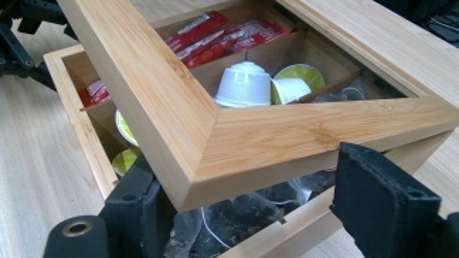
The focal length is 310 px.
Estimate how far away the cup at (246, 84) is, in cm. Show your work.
Real span ≈ 4.0 cm
Edges: (220, 84), (269, 84)
Span in pixels = 269 − 220 = 49 px
Distance from the camera = focal length × real span ÷ span in pixels = 310 × 4.0 ÷ 49 = 25.3 cm
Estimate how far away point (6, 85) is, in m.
0.333
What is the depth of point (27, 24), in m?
0.338
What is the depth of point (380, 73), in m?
0.247
